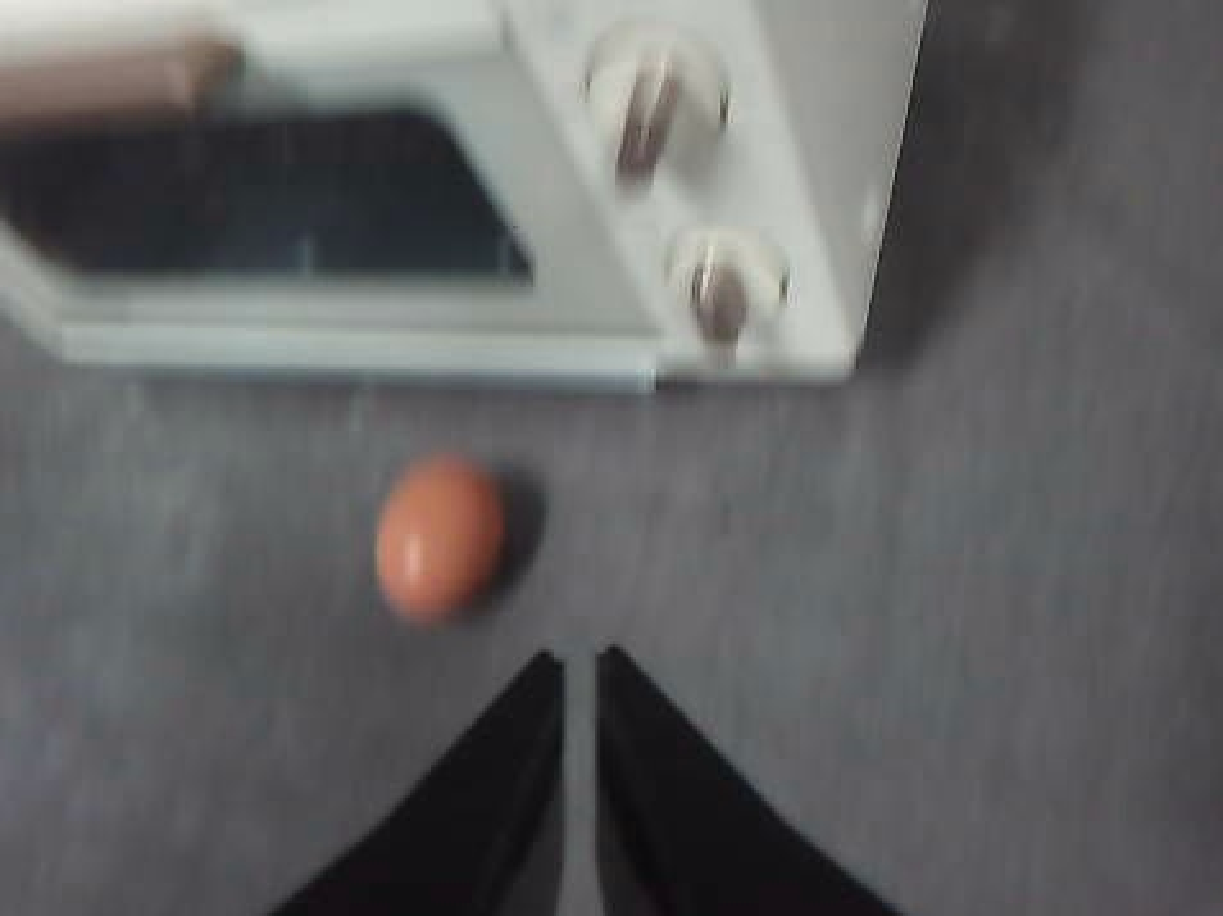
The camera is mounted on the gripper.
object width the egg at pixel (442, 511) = 1.7 inches
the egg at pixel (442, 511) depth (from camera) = 15.3 inches
